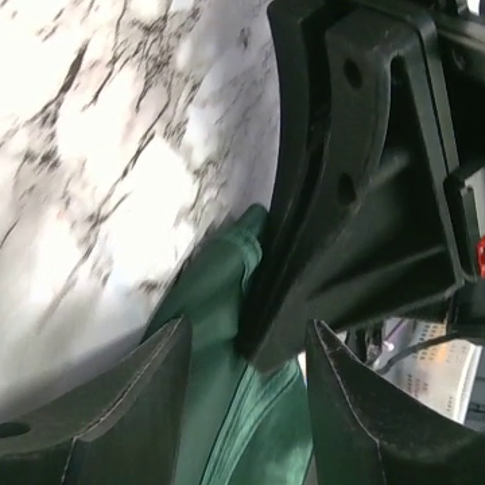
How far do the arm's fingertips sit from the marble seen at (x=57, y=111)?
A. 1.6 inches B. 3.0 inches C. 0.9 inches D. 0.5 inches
B
